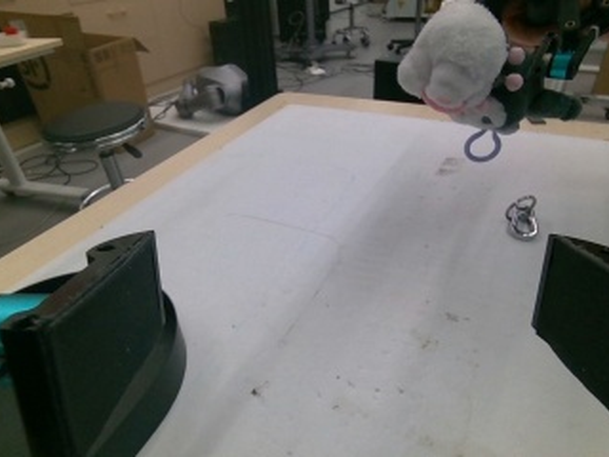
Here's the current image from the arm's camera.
distance from camera to the plush toy near (453, 59)? approx. 22.7 cm
Estimate depth: the spot at pixel (225, 178). approx. 49.1 cm
distance the spot at pixel (370, 315) and the metal clip near (522, 218) approx. 19.2 cm
Which is more close to camera, the metal clip near (522, 218) or the spot at pixel (370, 315)? the spot at pixel (370, 315)
Find the distance between the spot at pixel (39, 130) and the camera. approx. 234.0 cm
Does the gap between the lens and the spot at pixel (71, 204) exceed 88 cm? Reply YES or NO. YES
Say how far the spot at pixel (396, 433) is from the plush toy near (453, 59). approx. 20.9 cm
depth from camera for the spot at pixel (313, 429) approx. 23.3 cm
